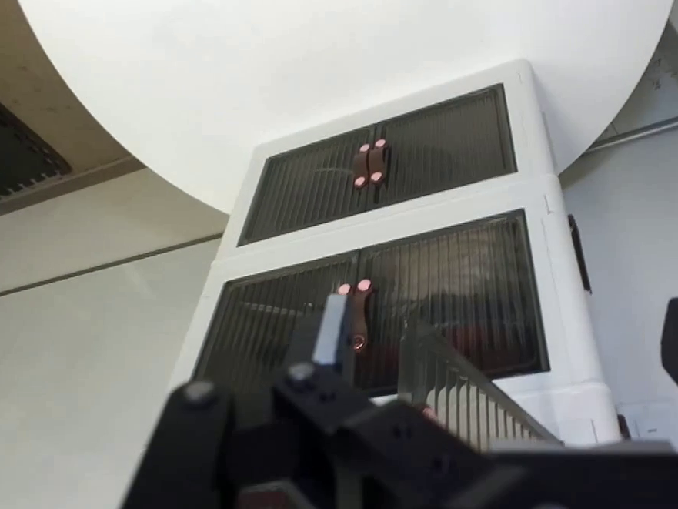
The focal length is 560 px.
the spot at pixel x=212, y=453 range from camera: 95 mm
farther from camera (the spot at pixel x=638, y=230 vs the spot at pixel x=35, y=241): the spot at pixel x=35, y=241
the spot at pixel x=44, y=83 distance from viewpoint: 1779 mm
